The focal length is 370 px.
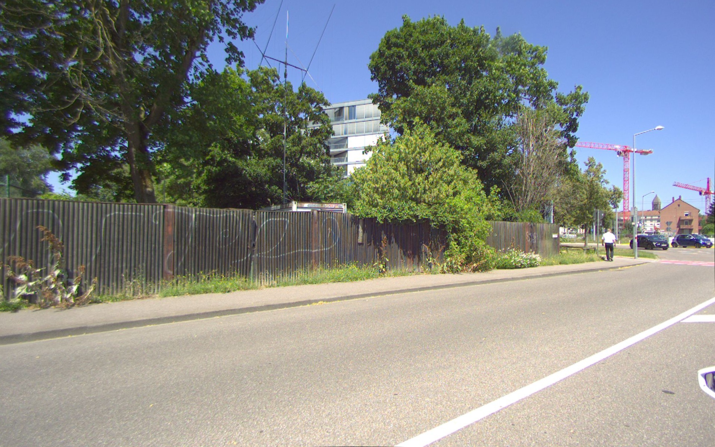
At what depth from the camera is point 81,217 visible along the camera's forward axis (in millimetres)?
7741

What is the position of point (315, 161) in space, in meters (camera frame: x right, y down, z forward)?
(-4.33, -6.09, 35.76)

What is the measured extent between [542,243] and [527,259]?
331 centimetres

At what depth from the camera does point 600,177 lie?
35657mm

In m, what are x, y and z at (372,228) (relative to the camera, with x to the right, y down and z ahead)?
(0.43, 0.07, 12.43)

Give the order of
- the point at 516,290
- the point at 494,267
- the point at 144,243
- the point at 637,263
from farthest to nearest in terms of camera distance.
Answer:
the point at 637,263, the point at 494,267, the point at 516,290, the point at 144,243

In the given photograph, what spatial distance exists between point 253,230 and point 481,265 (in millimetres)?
9424

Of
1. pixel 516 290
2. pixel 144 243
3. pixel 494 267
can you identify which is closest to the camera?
pixel 144 243

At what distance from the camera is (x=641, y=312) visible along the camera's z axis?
6.96m

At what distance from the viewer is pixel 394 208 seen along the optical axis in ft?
41.8

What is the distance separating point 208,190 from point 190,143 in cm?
1575

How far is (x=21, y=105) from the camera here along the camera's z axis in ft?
40.7

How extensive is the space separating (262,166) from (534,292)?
21561 millimetres

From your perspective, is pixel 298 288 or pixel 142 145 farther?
pixel 142 145

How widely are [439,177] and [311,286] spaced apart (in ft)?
34.8

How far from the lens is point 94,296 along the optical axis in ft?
25.0

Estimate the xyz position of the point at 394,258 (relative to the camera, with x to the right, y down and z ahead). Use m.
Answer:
(1.21, 1.11, 13.10)

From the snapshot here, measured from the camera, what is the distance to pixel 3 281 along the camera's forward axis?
23.0 feet

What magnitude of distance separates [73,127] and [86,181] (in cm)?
323

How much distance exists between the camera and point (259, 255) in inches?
394

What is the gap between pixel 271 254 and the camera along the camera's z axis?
10.2 metres

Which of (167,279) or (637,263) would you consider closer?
(167,279)

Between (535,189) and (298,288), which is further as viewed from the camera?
(535,189)
